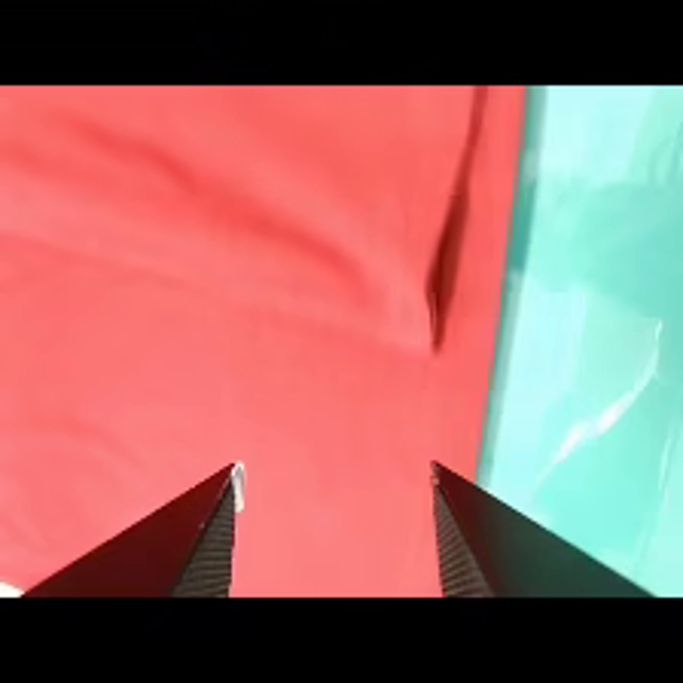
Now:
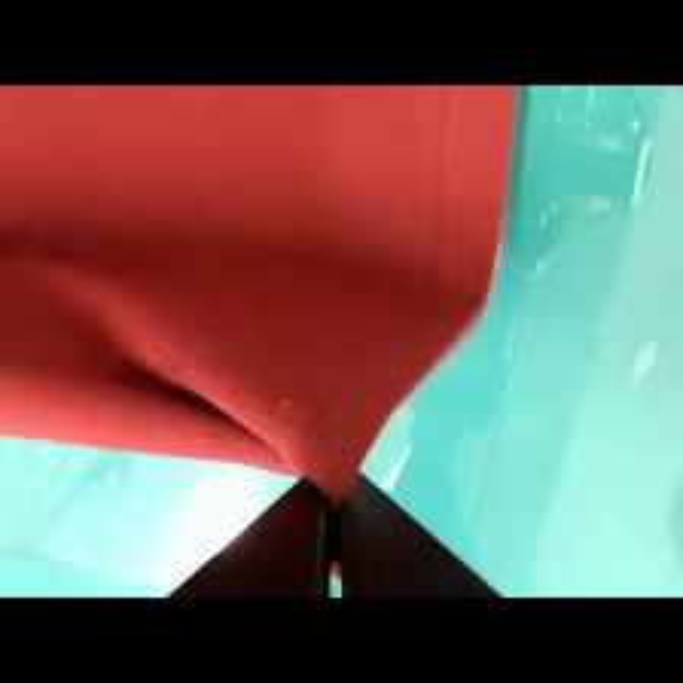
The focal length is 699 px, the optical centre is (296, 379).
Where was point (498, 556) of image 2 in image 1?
out of view
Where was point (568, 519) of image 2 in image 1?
out of view
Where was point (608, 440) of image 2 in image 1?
out of view
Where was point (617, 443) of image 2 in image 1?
out of view
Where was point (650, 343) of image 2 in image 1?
out of view
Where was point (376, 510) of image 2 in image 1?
on the gripper
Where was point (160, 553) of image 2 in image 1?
out of view
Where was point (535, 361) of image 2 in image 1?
out of view
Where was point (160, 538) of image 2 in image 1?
out of view
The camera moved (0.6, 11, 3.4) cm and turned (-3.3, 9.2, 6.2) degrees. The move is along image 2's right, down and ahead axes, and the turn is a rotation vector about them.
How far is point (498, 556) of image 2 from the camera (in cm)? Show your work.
In image 1: out of view, so can't triangulate
Estimated depth ≈ 35.1 cm
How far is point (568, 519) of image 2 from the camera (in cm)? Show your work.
In image 1: out of view, so can't triangulate
Estimated depth ≈ 32.9 cm
